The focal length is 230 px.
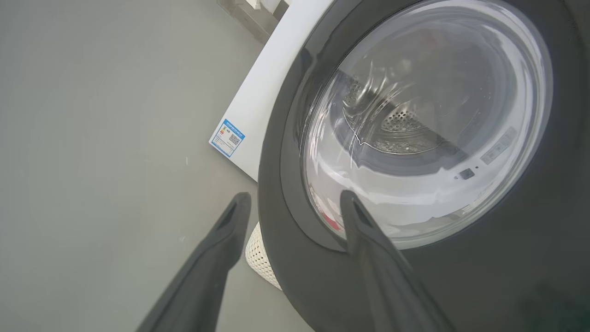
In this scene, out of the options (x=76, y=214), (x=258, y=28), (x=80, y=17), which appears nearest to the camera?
(x=76, y=214)

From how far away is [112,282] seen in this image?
1.356ft

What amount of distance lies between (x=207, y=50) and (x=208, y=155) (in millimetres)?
523

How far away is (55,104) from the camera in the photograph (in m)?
0.504

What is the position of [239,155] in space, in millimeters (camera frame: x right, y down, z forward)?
(-161, -17, 670)

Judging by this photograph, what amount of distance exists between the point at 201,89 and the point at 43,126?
440 mm

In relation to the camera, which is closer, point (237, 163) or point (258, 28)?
point (237, 163)

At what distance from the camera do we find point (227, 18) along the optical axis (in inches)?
46.48

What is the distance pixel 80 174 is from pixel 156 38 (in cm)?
57.9

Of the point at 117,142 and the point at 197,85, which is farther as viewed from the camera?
the point at 197,85

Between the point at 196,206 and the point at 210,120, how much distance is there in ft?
1.018

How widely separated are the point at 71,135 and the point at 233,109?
0.374m

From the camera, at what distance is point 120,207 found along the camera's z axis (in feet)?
1.593

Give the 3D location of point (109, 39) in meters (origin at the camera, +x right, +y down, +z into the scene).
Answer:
(-0.583, -0.384, 0.677)

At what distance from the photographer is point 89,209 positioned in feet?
1.481

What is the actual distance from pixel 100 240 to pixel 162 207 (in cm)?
13.2

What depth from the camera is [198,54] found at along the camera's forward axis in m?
0.890

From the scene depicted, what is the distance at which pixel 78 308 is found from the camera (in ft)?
1.206

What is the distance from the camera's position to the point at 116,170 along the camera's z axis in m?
0.517

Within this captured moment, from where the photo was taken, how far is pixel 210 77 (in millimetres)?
862

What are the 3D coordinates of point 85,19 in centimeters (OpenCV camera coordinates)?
(-65.4, -44.7, 66.1)

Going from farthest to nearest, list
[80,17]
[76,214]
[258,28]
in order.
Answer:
[258,28]
[80,17]
[76,214]

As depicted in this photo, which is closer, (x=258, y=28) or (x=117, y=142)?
(x=117, y=142)
